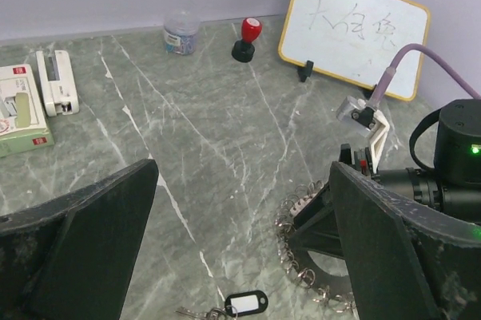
**If the stapler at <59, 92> gets towed away from the middle of the image, which side goes first, left or right?**
left

**Suppose someone at the camera is told the black-tagged key at <245, 303> is rightward of the stapler. Were they told the truth?**
yes

**If pixels are streamed from the bottom row upward, does the black-tagged key at <245, 303> arrive after the stapler?**
no

**If the photo were rotated a quarter turn clockwise, would the small box at <25, 132> end up nearer the top or bottom?**
top

